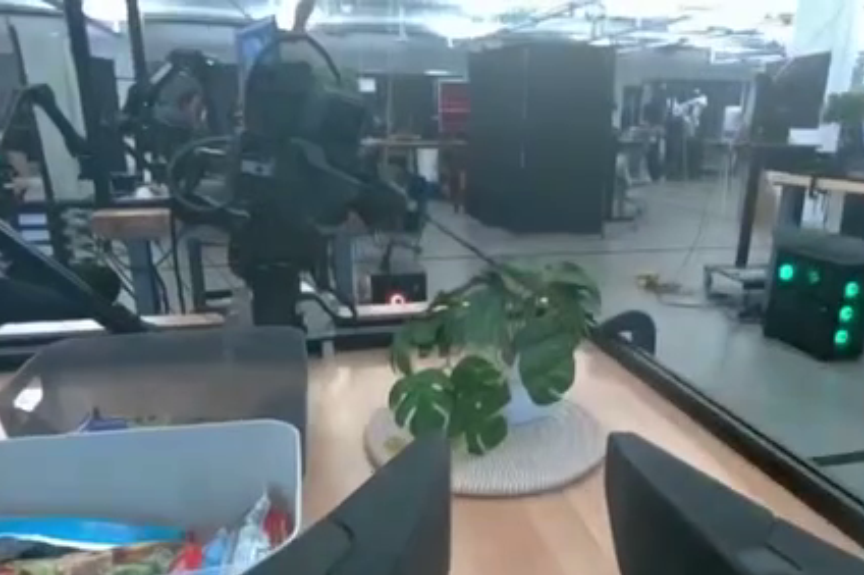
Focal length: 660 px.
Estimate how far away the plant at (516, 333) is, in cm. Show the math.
Actual size: about 19.2 cm
Endpoints: (397, 423), (590, 278)
Size in the image = sqrt((590 - 397)^2 + (423 - 278)^2) = 241 px
Distance from the camera = focal length * actual size / size in the image = 660 * 19.2 / 241 = 52.6 cm
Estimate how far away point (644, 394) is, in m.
0.64
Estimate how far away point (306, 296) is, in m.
0.75
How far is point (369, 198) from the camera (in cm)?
58.1
